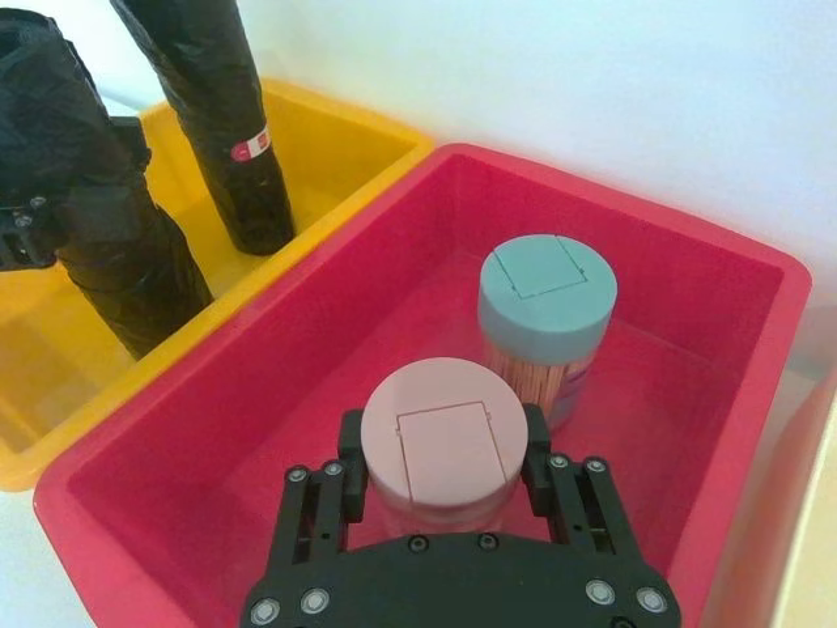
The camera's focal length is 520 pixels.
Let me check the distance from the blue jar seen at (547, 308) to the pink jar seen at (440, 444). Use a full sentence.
The distance separating the blue jar seen at (547, 308) and the pink jar seen at (440, 444) is roughly 0.066 metres.
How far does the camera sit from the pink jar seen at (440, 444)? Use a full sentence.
The distance between the lens and the pink jar seen at (440, 444) is 0.140 metres.
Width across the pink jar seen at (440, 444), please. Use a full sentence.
Edge to edge, the pink jar seen at (440, 444) spans 0.046 metres.
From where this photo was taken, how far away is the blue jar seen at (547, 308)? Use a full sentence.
Measured from the camera, the blue jar seen at (547, 308) is 0.179 metres away.
